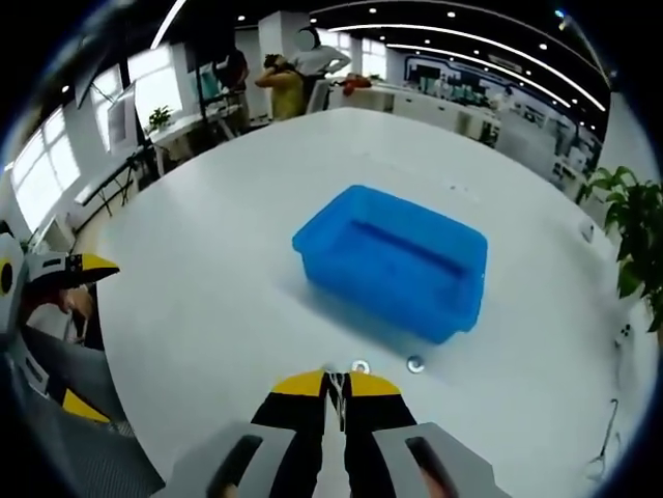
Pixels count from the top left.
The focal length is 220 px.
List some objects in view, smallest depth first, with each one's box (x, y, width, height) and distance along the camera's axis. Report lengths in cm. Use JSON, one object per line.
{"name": "metal washer", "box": [351, 360, 20, 14], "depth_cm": 16.7}
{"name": "blue plastic bin", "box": [292, 186, 195, 157], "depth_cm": 22.7}

